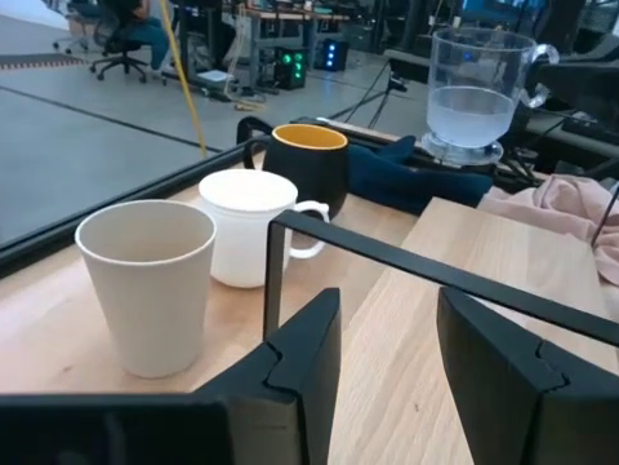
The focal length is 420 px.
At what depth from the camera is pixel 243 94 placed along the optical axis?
4.538 metres

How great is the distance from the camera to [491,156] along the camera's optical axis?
318mm

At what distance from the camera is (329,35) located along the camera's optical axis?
17.518 feet

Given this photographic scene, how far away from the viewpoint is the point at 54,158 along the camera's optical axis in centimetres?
278.3

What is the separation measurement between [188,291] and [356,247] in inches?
6.68

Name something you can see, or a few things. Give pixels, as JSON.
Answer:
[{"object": "glass", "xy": [471, 102]}]

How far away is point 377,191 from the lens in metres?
0.615

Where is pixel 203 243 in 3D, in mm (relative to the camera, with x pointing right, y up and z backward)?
(-76, -8, -310)

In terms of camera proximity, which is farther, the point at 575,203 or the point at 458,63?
the point at 575,203

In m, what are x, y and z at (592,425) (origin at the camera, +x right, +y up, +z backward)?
(0.033, -0.022, -0.045)

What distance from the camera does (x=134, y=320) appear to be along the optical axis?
10.99 inches

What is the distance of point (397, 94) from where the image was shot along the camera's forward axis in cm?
140.8

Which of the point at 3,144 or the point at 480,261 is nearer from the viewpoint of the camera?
the point at 480,261

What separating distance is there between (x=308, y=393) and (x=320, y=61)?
5840 millimetres

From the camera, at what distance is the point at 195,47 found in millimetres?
4592

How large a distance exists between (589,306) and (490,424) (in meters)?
0.375

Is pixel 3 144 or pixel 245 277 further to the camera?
pixel 3 144

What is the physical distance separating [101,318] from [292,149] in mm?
246
